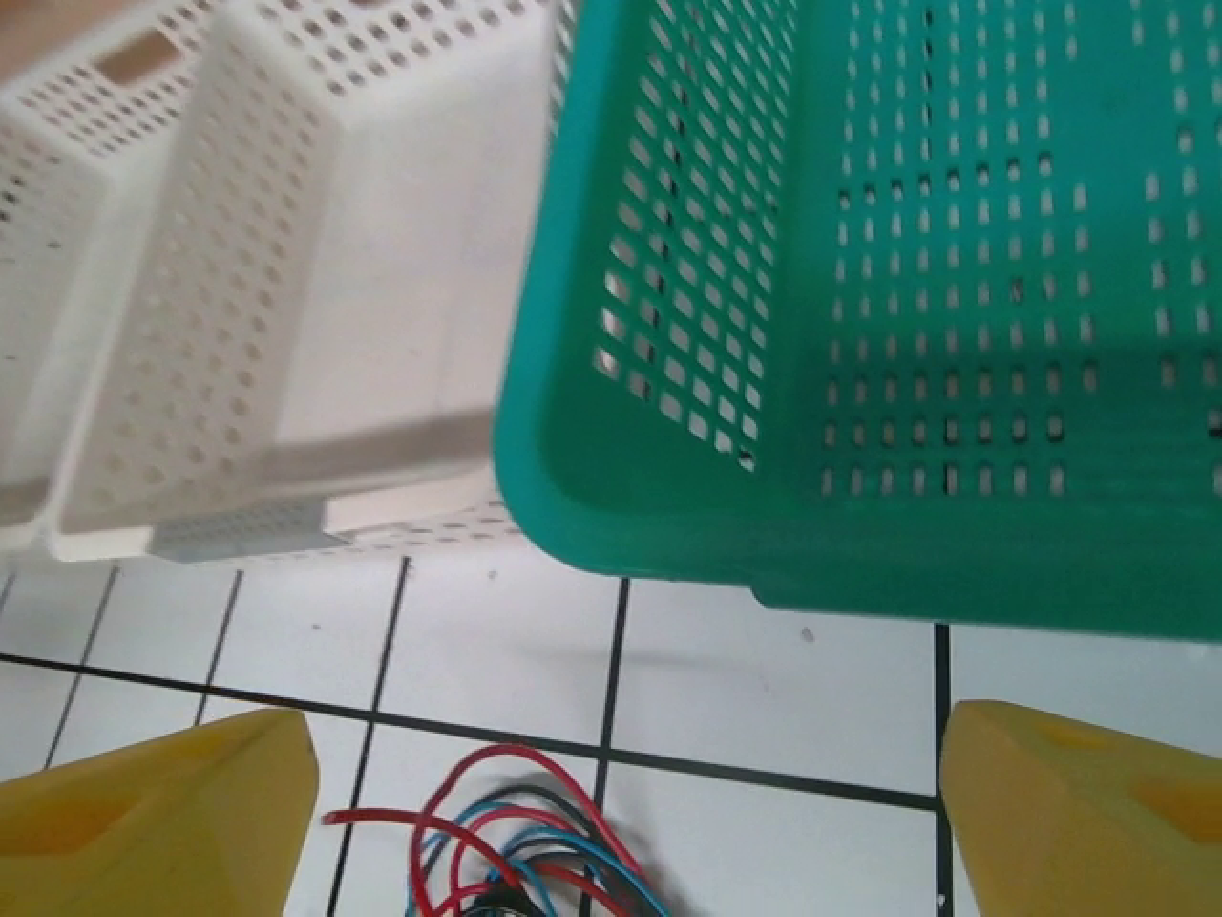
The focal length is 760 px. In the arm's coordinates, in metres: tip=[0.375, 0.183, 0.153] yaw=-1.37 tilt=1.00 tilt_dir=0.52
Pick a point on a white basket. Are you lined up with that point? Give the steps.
White basket: at (294, 400)
Spot straight below the gripper: (852, 791)
Error right in the picture ~ -0.236 m
Error up in the picture ~ 0.185 m
Picture right, in the arm's axes = (cos(yaw), sin(yaw)) = (cos(-1.37), sin(-1.37)) = (0.199, -0.980)
Picture up, in the arm's axes = (-sin(yaw), cos(yaw)) = (0.980, 0.199)
Move = error right * picture right + error up * picture up = -0.236 * (0.199, -0.980) + 0.185 * (0.980, 0.199) = (0.134, 0.268) m
Target = tip + move = (0.375, 0.183) + (0.134, 0.268) = (0.509, 0.451) m
Distance to move = sqrt(0.134**2 + 0.268**2) = 0.300 m
Lined up (within 0.02 m)? 0.300 >= 0.02, so no
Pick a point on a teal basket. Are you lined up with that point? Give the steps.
Teal basket: at (867, 342)
Spot straight below the gripper: (852, 791)
Error right in the picture ~ 0.027 m
Error up in the picture ~ 0.135 m
Picture right, in the arm's axes = (cos(yaw), sin(yaw)) = (cos(-1.37), sin(-1.37)) = (0.199, -0.980)
Picture up, in the arm's axes = (-sin(yaw), cos(yaw)) = (0.980, 0.199)
Move = error right * picture right + error up * picture up = 0.027 * (0.199, -0.980) + 0.135 * (0.980, 0.199) = (0.138, 0.000) m
Target = tip + move = (0.375, 0.183) + (0.138, 0.000) = (0.513, 0.183) m
Distance to move = sqrt(0.138**2 + 0.000**2) = 0.138 m
Lined up (within 0.02 m)? 0.138 >= 0.02, so no
